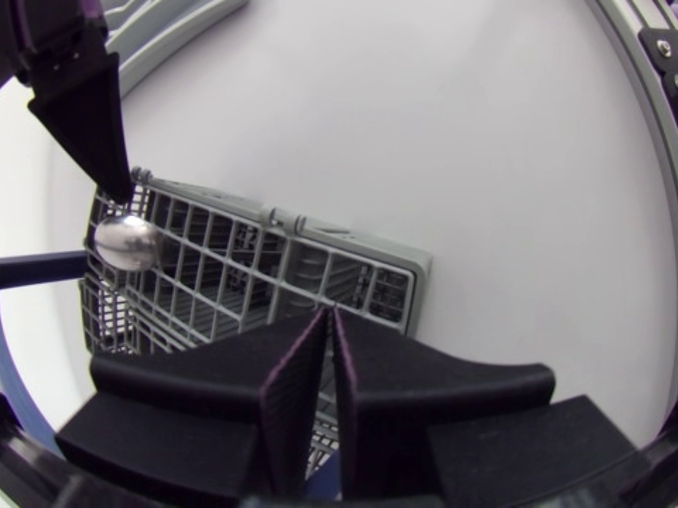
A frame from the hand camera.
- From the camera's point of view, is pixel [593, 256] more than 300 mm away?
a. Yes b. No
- b
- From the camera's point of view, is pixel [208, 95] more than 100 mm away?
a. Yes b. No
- a
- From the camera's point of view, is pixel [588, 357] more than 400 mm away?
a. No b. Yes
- a
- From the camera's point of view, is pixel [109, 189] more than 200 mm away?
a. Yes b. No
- b
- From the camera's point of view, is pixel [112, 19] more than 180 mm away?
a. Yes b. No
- a
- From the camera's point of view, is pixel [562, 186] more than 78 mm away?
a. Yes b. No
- a
